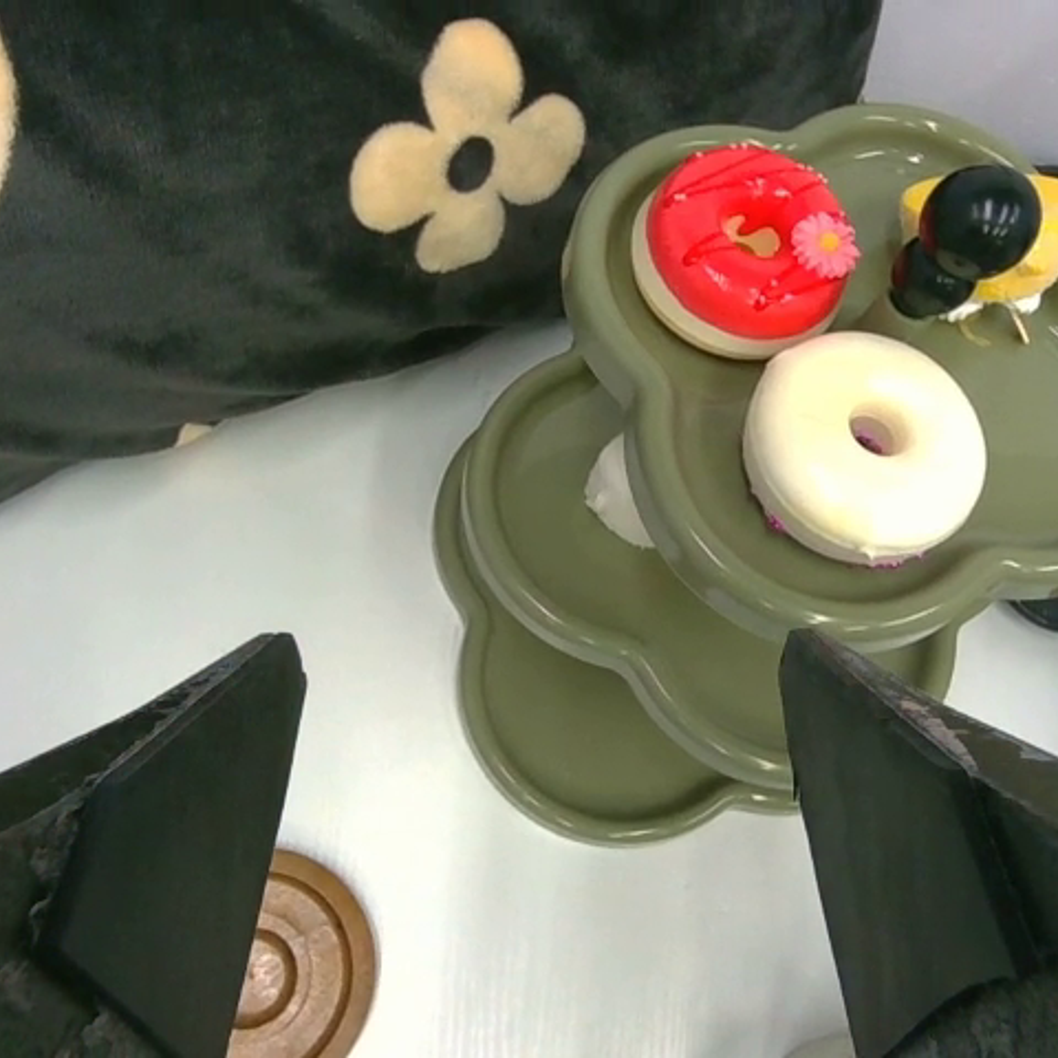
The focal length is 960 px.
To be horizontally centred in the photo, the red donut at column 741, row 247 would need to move left.
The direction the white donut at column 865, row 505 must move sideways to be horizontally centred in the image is left.
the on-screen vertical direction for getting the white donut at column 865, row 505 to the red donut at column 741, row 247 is up
